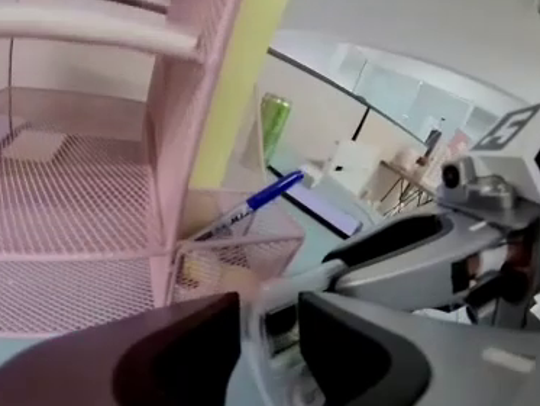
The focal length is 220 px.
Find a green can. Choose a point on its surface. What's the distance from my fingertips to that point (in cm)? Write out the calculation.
Where the fingertips would meet: pixel (276, 288), depth ≈ 11.0 cm
Green can: pixel (275, 108), depth ≈ 38.0 cm
Forward = object depth - fingertip depth = 38.0 - 11.0 = 27.0 cm
Right of the fingertips ≈ 1.8 cm
Down from the fingertips ≈ -19.7 cm
Straight-line distance = sqrt(forward^2 + right^2 + down^2) = sqrt(27.0^2 + 1.8^2 + (-19.7)^2) = 33.5 cm
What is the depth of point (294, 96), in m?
0.696
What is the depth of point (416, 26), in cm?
237.4
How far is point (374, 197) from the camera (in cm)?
167.8
